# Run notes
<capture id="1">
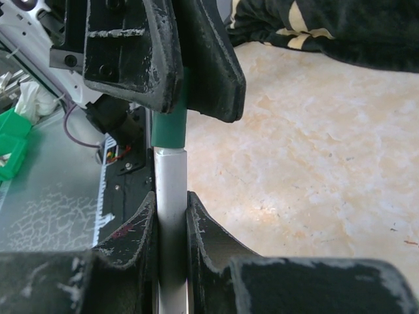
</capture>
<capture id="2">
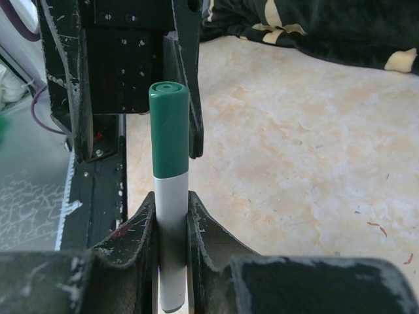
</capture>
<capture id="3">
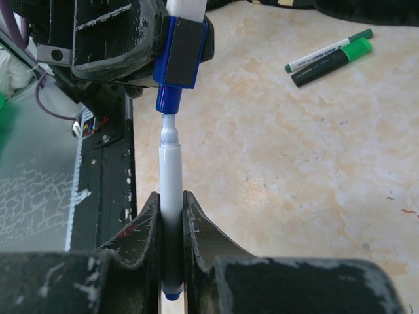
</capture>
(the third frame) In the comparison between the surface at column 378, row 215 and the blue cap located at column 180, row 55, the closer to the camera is the blue cap located at column 180, row 55.
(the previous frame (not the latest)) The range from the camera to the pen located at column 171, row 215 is 105 mm.
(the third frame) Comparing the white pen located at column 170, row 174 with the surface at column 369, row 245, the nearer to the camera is the white pen located at column 170, row 174.
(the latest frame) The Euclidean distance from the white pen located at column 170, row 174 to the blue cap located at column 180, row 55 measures 44 mm.
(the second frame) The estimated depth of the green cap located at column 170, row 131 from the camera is 90 mm.
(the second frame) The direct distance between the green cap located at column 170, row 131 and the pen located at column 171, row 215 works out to 34 mm.
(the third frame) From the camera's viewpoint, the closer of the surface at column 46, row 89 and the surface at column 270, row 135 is the surface at column 270, row 135.
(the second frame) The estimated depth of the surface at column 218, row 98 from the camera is 555 mm.
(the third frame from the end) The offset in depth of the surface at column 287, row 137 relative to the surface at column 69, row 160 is -219 mm.
